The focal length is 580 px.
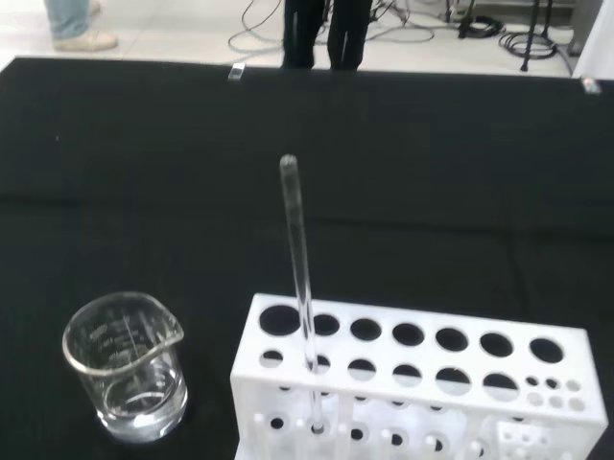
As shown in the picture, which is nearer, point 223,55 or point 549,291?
point 549,291

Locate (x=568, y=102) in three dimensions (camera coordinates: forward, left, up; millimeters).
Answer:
(789, -345, 173)

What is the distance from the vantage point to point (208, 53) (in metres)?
2.50

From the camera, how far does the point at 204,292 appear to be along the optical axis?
54.2 centimetres

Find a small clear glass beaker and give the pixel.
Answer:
(125,369)

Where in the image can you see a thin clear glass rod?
(299, 287)

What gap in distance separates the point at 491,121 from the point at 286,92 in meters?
0.28

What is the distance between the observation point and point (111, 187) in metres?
0.66

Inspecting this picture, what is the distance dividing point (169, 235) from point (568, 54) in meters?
2.36

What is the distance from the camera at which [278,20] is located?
8.964 feet

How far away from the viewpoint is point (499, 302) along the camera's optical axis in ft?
1.74

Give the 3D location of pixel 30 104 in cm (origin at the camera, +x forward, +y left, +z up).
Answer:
(79.8, 37.7, 17.1)

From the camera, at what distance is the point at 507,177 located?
0.67 meters

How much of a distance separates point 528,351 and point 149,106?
1.961ft

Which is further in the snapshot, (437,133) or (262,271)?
(437,133)

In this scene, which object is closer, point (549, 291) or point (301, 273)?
point (301, 273)

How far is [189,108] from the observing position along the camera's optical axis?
2.583ft

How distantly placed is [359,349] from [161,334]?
0.14m

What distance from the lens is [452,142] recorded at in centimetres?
72.2

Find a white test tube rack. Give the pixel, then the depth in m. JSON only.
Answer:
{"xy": [413, 383], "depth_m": 0.370}
